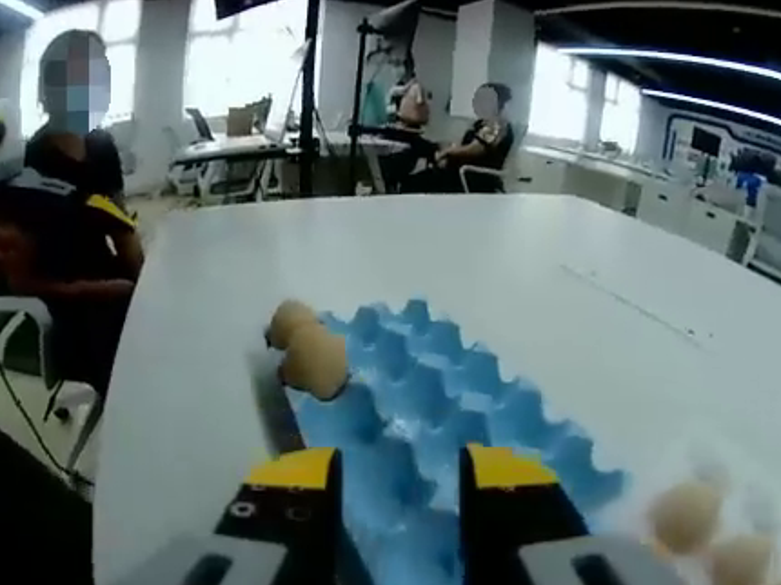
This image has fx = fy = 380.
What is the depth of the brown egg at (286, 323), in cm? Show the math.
Physical size ≈ 3.9 cm
Edge pixels: (267, 339), (308, 305)
Size in pixels = √((308 - 267)² + (339 - 305)²) = 53 px
Depth = focal length × physical size / size in pixels = 380 × 3.9 / 53 = 28.0 cm
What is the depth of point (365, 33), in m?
1.718
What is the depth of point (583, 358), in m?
0.334
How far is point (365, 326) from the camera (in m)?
0.311
